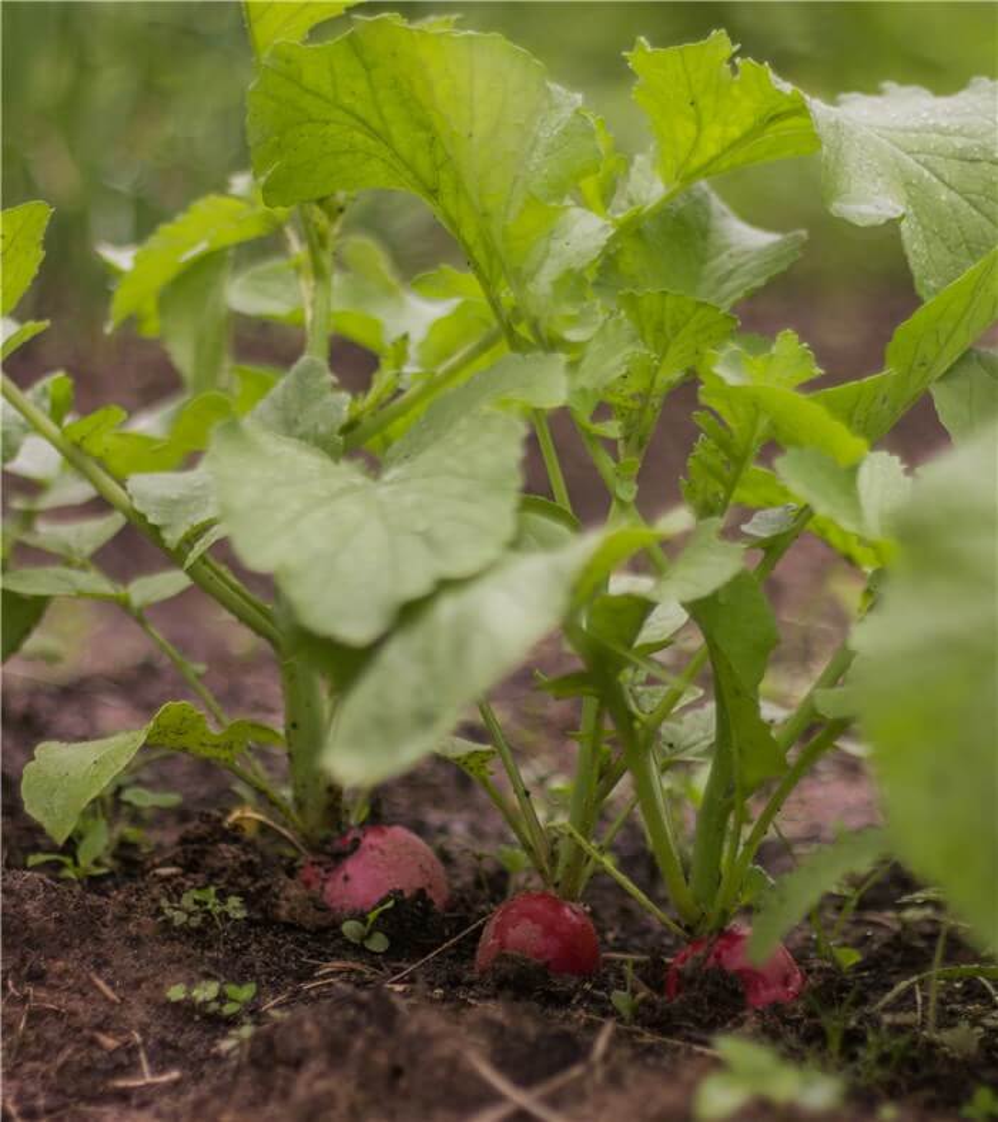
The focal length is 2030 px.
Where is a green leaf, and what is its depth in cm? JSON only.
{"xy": [421, 120], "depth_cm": 40.1}
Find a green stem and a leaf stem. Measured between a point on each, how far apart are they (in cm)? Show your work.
Green stem: pixel (650, 804), depth: about 40.8 cm
Leaf stem: pixel (582, 800), depth: about 42.5 cm
Offset across the image: about 1.3 cm
Depth offset = 42.5 - 40.8 = 1.7 cm
Distance = sqrt(offset across the image^2 + depth offset^2) = sqrt(1.3^2 + 1.7^2) = 2.1 cm
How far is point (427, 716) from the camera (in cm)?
31.6
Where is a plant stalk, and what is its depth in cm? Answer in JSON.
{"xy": [519, 791], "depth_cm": 43.0}
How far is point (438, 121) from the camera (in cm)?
39.9
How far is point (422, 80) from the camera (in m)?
0.394
